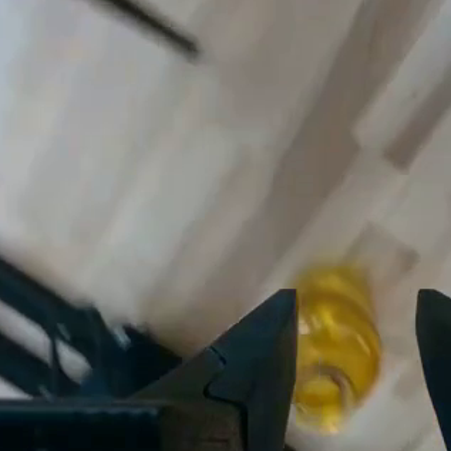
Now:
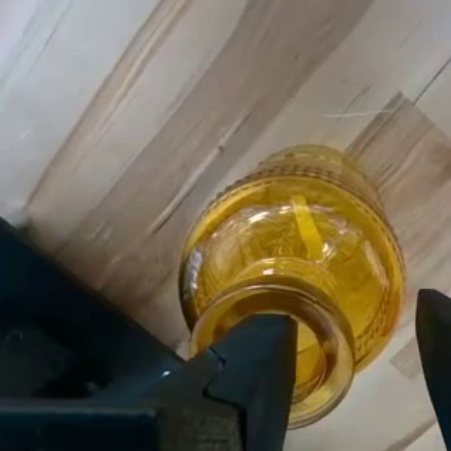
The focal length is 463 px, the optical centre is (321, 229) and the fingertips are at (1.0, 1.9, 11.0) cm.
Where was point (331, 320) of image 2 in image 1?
[340, 373]
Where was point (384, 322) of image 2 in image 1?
[371, 376]
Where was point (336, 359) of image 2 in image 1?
[344, 395]
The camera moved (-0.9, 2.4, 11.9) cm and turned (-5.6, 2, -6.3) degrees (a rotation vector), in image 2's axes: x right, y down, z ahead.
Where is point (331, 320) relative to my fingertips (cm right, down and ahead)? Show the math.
In image 1: (340, 373)
Lens distortion: small, but the shift is too small to rely on once the turn is undone
Depth by eye ≈ 9.8 cm
Right of the camera = (x - centre x) * depth / focal length = (331 - 321) * 9.8 / 463 = 0.2 cm
Down from the camera = (y - centre y) * depth / focal length = (320 - 229) * 9.8 / 463 = 1.9 cm
From the fingertips = (right, down, depth) - fingertips = (0.2, 1.9, 9.8) - (1.0, 1.9, 11.0) = (-0.8, 0.0, -1.2) cm
Would the fingertips close on that exact spot? yes
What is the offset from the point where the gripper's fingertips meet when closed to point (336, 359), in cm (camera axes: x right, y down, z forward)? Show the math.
In image 1: (344, 395)
Lens distortion: small, but the shift is too small to rely on once the turn is undone
Depth by eye ≈ 10.0 cm
Right of the camera = (x - centre x) * depth / focal length = (336 - 321) * 10.0 / 463 = 0.3 cm
Down from the camera = (y - centre y) * depth / focal length = (359 - 229) * 10.0 / 463 = 2.8 cm
From the fingertips = (right, down, depth) - fingertips = (0.3, 2.8, 10.0) - (1.0, 1.9, 11.0) = (-0.7, 0.9, -1.0) cm
Would the fingertips close on that exact spot? yes
